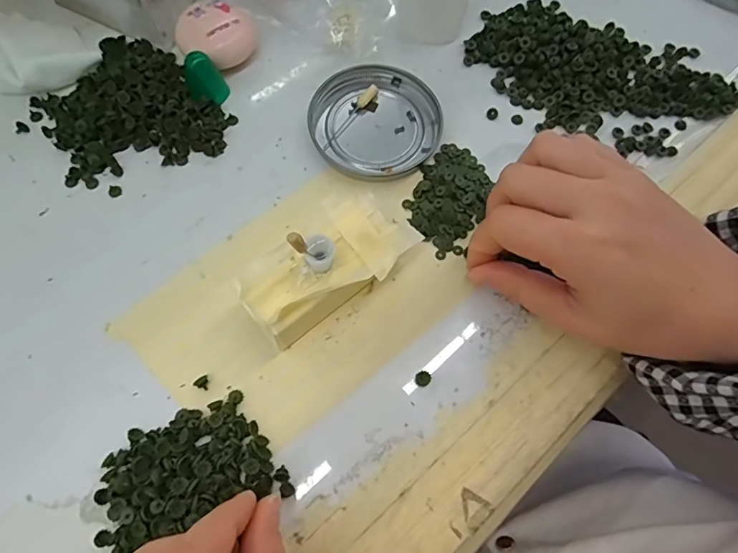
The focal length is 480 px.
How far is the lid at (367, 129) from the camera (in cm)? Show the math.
Edge pixels: (307, 122), (442, 122)
True size ≈ 8.3 cm
Size in the image = 442 - 307 = 135 px
Depth = focal length · true size / size in the image = 480 · 8.3 / 135 = 29.5 cm
